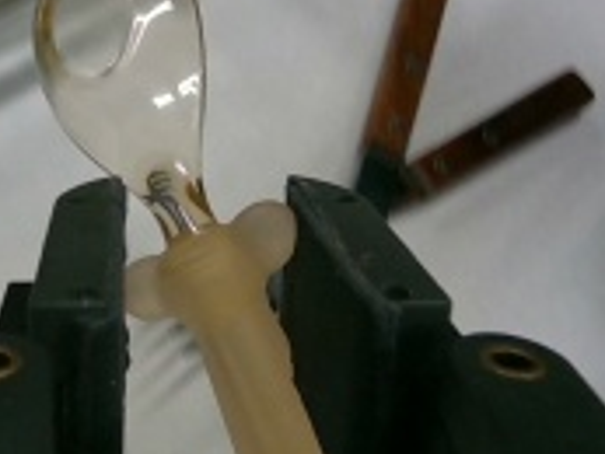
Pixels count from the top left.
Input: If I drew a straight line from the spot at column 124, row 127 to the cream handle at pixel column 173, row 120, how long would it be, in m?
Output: ~0.007 metres
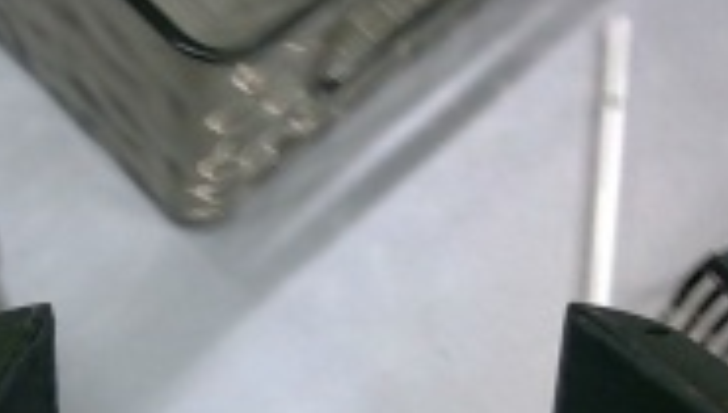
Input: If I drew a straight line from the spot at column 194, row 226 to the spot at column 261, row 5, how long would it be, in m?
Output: ~0.071 metres
